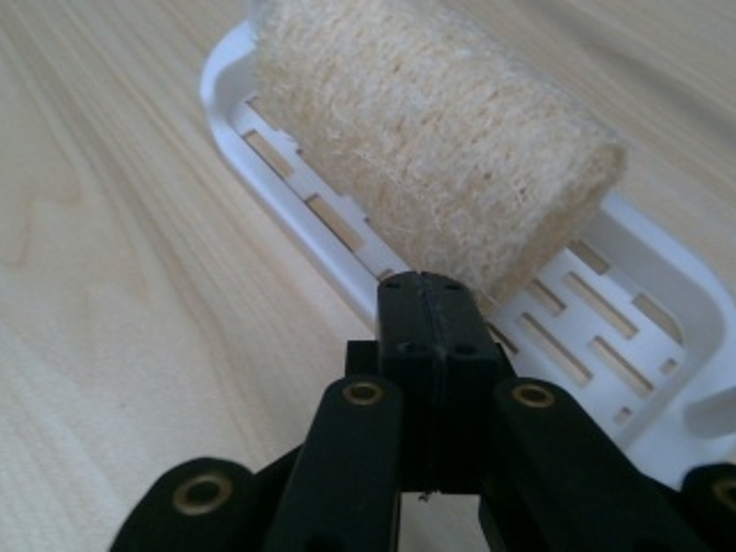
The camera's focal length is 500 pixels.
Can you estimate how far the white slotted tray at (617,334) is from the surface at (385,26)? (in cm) 9.2cm
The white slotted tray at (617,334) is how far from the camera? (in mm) 125mm
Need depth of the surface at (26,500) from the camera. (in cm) 11.2cm
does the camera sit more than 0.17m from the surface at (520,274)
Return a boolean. false
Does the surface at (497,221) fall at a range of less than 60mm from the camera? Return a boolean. false
